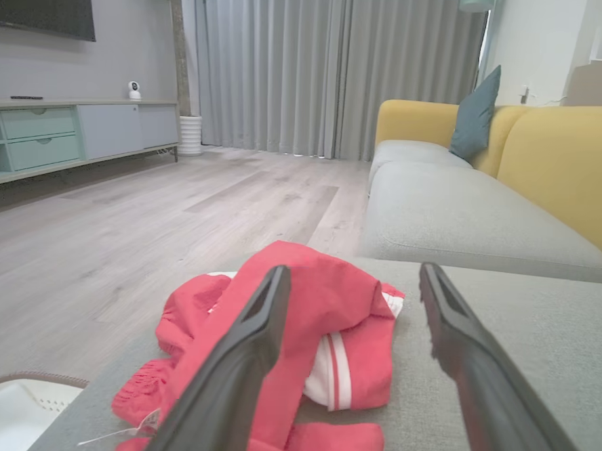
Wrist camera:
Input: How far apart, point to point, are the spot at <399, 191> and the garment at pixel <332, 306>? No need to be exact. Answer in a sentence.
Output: The 3D distance between the spot at <399, 191> and the garment at pixel <332, 306> comes to 83 centimeters.
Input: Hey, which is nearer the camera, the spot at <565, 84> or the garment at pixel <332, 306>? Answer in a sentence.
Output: When the spot at <565, 84> and the garment at pixel <332, 306> are compared by distance to the camera, the closer is the garment at pixel <332, 306>.
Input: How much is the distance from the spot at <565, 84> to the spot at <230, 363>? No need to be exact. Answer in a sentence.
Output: The spot at <565, 84> and the spot at <230, 363> sit about 216 centimeters from each other.
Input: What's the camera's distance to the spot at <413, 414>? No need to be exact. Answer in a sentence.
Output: The spot at <413, 414> lies at roughly 25 centimeters from the camera.
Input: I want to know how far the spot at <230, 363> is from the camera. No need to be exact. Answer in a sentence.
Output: The depth of the spot at <230, 363> is 7 centimeters.
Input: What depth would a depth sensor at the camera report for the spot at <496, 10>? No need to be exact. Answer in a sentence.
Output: From the look of it, the spot at <496, 10> is 292 centimeters from the camera.
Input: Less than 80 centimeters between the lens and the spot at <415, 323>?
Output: Yes.
